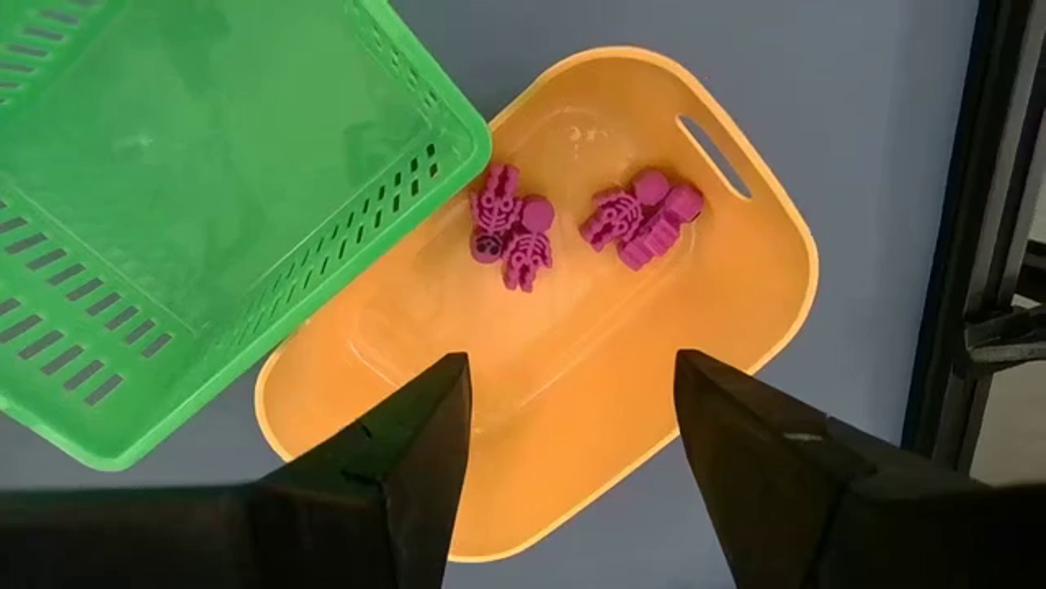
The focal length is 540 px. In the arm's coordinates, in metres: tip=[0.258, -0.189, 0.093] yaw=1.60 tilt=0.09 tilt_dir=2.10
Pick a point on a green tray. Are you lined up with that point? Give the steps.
Green tray: pixel (241, 136)
Where the gripper would land: (530, 268)
Offset right in the image ≈ -0.097 m
Offset up in the image ≈ 0.047 m
Image right, in the arm's axes = (cos(yaw), sin(yaw)) = (cos(1.60), sin(1.60)) = (-0.029, 1.000)
Image up, in the arm's axes = (-sin(yaw), cos(yaw)) = (-1.000, -0.029)
Move = offset right × image right + offset up × image up = -0.097 × (-0.029, 1.000) + 0.047 × (-1.000, -0.029) = (-0.044, -0.098) m
New position = tip + move = (0.258, -0.189) + (-0.044, -0.098) = (0.214, -0.287) m
Distance to move = √((-0.044)² + (-0.098)²) = 0.107 m
Lined up (within 0.02 m)? 0.107 ≥ 0.02, so no
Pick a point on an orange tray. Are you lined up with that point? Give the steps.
Orange tray: pixel (572, 344)
Where the gripper would land: (530, 268)
Offset right in the image ≈ 0.018 m
Offset up in the image ≈ -0.035 m
Image right, in the arm's axes = (cos(yaw), sin(yaw)) = (cos(1.60), sin(1.60)) = (-0.029, 1.000)
Image up, in the arm's axes = (-sin(yaw), cos(yaw)) = (-1.000, -0.029)
Move = offset right × image right + offset up × image up = 0.018 × (-0.029, 1.000) + (-0.035) × (-1.000, -0.029) = (0.034, 0.019) m
New position = tip + move = (0.258, -0.189) + (0.034, 0.019) = (0.292, -0.170) m
Distance to move = √(0.034² + 0.019²) = 0.039 m
Lined up (within 0.02 m)? 0.039 ≥ 0.02, so no
